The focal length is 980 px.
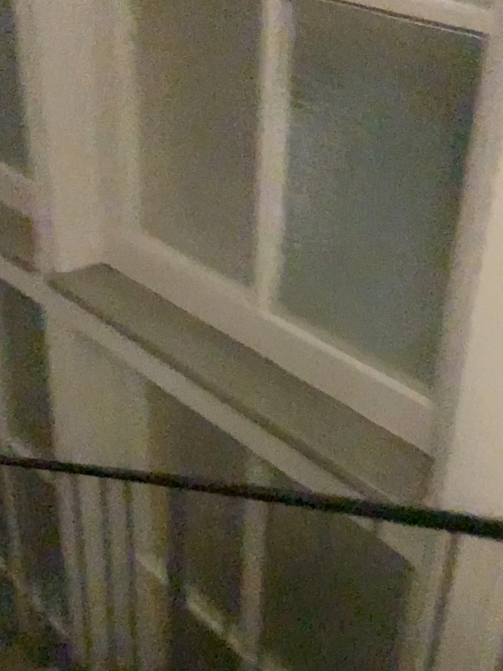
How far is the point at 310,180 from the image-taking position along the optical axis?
7.67 ft

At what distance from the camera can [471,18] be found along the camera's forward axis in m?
1.84

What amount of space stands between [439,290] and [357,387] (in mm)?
405

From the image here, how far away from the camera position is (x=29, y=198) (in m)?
3.09

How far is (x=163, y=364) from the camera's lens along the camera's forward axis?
8.77ft

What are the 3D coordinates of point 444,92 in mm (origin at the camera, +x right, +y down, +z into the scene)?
(382, -480, 1941)

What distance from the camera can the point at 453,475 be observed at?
1.98 m

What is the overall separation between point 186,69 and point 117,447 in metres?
1.39

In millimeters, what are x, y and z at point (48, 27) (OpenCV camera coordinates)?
(-564, -852, 2758)

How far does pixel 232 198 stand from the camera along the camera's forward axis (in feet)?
8.70

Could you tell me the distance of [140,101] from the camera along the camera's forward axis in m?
2.77

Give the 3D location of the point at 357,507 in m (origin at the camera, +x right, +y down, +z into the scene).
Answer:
(0.23, 0.37, 2.09)

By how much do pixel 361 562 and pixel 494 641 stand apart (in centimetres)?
38

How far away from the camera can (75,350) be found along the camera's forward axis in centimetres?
348

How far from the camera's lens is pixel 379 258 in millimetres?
2230

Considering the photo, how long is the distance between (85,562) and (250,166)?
75.1 inches
